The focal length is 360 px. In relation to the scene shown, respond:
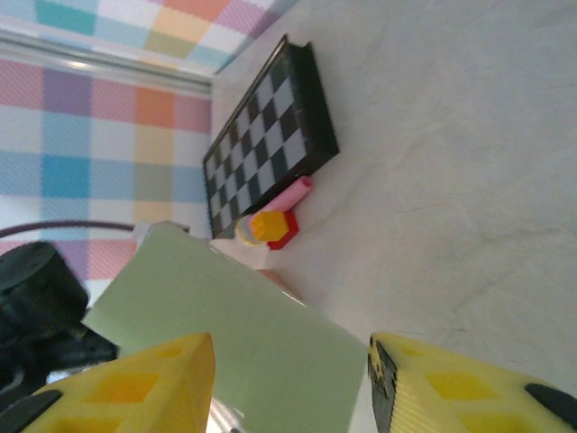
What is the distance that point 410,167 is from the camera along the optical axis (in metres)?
0.350

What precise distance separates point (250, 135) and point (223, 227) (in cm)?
18.3

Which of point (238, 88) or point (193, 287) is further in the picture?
point (238, 88)

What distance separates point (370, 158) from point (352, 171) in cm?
3.0

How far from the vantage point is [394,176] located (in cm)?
36.8

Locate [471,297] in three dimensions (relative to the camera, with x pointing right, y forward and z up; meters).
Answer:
(0.157, 0.296, -0.067)

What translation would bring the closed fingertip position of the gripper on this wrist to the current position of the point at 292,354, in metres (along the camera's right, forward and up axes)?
(0.001, 0.029, -0.012)

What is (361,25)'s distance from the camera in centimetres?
41.2

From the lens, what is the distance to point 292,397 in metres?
0.117

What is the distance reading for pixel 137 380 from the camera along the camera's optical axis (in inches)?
2.81

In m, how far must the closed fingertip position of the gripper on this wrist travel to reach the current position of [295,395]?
0.034

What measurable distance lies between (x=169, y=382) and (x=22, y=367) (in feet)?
1.018

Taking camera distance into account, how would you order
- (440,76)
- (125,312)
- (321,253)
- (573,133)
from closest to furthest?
(125,312)
(573,133)
(440,76)
(321,253)

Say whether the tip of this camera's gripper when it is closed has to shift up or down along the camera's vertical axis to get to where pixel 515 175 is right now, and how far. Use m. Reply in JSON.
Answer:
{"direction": "up", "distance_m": 0.067}

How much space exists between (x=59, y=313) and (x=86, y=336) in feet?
0.115

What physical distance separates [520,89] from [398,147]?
11.8 cm

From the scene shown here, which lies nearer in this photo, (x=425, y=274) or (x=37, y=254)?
(x=37, y=254)

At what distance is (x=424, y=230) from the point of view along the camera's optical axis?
1.105 feet

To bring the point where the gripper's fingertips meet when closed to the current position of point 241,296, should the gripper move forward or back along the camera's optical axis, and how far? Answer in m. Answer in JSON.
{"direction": "forward", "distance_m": 0.032}

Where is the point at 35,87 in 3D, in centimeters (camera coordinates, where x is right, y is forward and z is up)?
(-49.8, 70.2, 26.2)

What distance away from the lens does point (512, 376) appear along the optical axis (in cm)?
6.7

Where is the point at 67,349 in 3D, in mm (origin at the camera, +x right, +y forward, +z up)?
(-190, 306, -115)

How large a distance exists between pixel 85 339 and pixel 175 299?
243 millimetres

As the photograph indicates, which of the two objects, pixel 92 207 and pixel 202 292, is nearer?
pixel 202 292

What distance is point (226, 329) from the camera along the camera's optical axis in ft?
0.396

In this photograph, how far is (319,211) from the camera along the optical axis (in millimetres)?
475

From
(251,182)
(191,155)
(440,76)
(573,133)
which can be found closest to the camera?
(573,133)
